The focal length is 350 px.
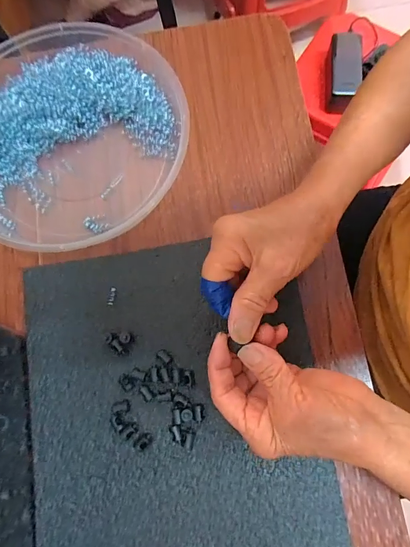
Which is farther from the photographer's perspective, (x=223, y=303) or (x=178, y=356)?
(x=178, y=356)

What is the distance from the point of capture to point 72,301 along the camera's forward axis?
323 millimetres

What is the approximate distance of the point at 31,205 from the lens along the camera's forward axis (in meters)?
0.36

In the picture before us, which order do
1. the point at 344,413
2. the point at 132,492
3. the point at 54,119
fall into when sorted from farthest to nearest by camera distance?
the point at 54,119, the point at 132,492, the point at 344,413

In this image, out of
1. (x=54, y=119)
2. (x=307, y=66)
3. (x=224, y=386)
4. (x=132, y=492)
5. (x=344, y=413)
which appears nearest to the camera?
(x=344, y=413)

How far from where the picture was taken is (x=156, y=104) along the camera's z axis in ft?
1.21

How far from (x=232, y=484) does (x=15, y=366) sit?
0.674ft

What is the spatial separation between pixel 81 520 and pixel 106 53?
1.431ft

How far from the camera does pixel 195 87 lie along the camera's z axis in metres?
0.38

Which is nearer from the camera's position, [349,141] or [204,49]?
[349,141]

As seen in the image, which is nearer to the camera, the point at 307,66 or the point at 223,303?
the point at 223,303

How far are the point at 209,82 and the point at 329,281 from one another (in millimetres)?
248

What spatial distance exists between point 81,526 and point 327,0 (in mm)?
1162

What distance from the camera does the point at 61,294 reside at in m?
0.33

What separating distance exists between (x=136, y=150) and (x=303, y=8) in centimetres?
82.0

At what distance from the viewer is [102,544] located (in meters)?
0.27

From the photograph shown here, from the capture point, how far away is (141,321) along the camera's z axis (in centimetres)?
31.4

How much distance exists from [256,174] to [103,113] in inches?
6.56

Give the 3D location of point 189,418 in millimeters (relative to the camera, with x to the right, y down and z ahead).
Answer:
(-12, 120, 278)

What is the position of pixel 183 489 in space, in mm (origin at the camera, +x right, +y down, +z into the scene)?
(-17, 178, 274)

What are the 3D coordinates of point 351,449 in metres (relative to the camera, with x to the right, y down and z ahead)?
(0.091, 0.110, 0.202)

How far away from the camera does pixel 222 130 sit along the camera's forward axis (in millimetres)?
374

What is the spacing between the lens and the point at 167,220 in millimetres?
352
